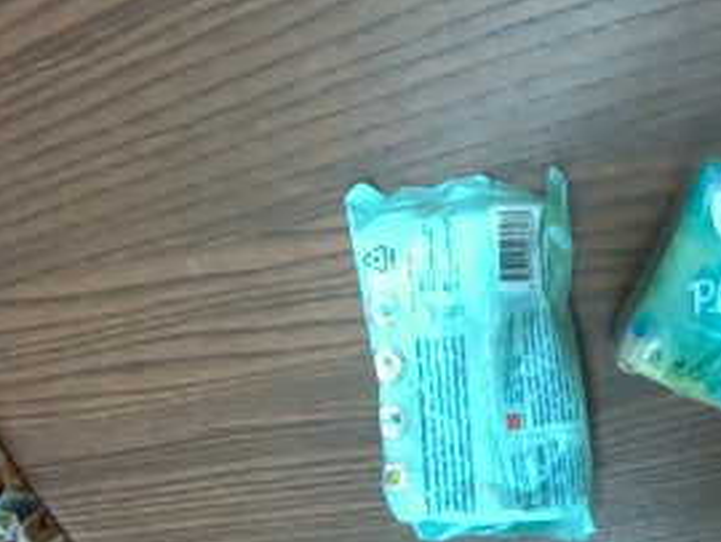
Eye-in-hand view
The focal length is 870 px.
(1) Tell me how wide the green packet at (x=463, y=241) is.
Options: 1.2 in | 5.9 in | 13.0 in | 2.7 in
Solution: 2.7 in
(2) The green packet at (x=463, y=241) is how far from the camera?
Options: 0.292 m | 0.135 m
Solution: 0.292 m
